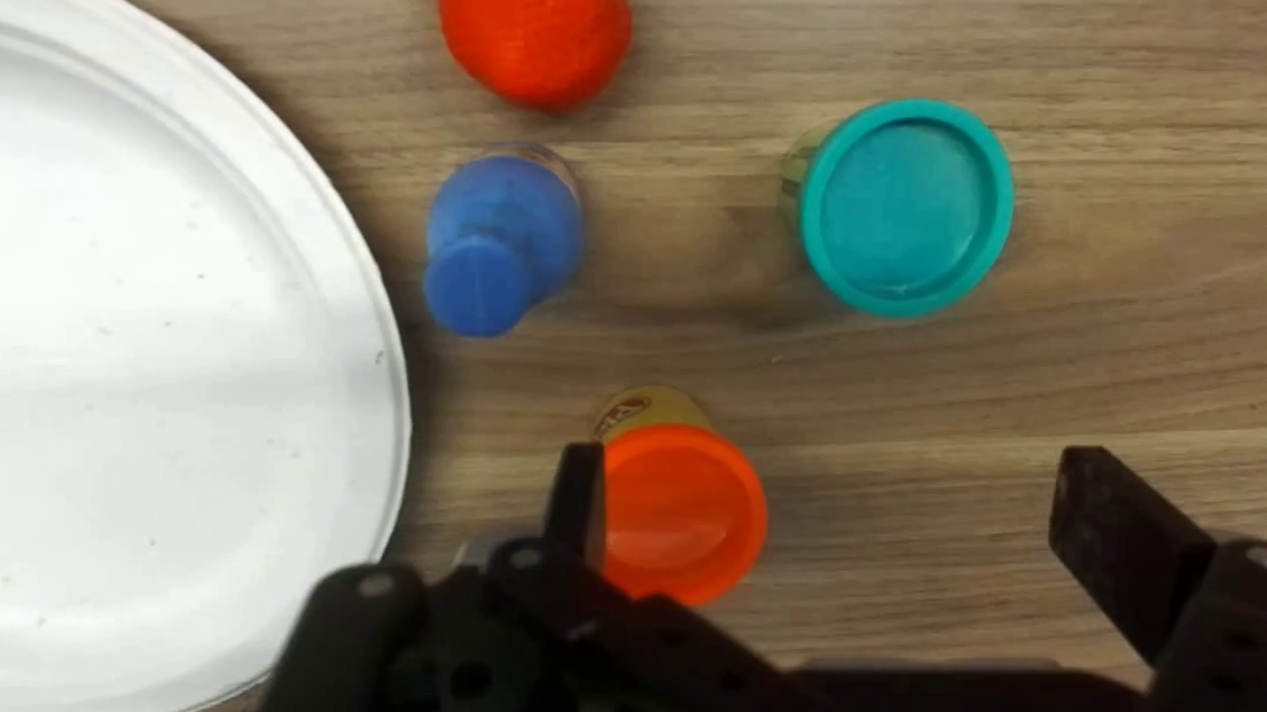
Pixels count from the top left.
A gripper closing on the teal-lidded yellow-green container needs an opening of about 5.1 centimetres.
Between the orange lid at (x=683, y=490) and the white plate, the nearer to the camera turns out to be the orange lid.
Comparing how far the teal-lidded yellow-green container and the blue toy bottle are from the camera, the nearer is the blue toy bottle.
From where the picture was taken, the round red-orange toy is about 18.4 centimetres away.
